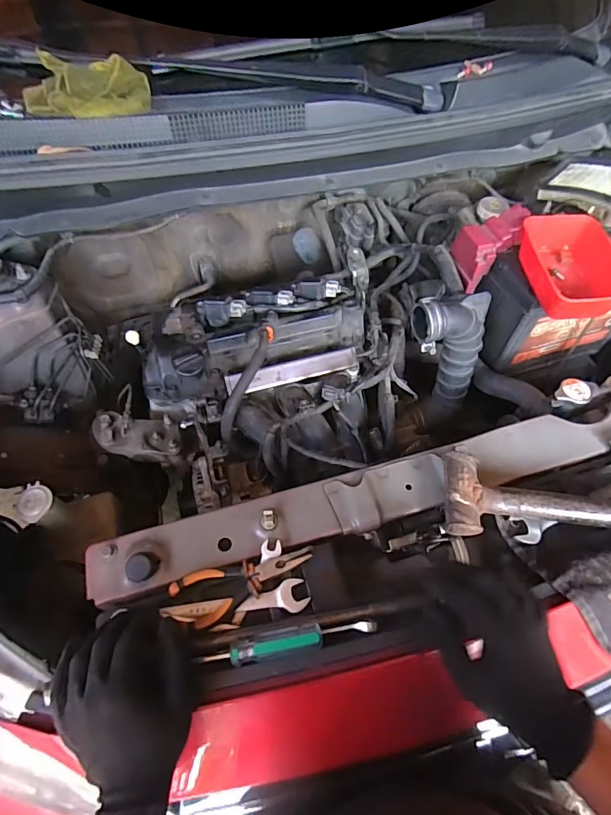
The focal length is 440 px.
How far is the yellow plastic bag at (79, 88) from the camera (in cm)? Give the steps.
Opposite edges: (23, 90), (151, 95)
Real size across the view ≈ 17.5 cm
Apparent size = √((151 - 23)² + (95 - 90)²) = 128 px
Depth = focal length × real size / apparent size = 440 × 17.5 / 128 = 60.2 cm
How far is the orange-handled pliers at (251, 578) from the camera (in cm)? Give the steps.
Opposite edges: (162, 612), (303, 579)
Real size across the view ≈ 15.5 cm
Apparent size = √((303 - 162)² + (612 - 579)²) = 145 px
Depth = focal length × real size / apparent size = 440 × 15.5 / 145 = 47.0 cm
